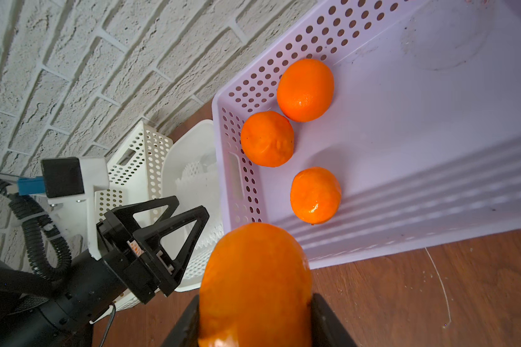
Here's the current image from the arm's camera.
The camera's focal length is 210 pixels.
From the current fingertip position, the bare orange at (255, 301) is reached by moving 2 mm left, 19 mm up and 12 mm back.
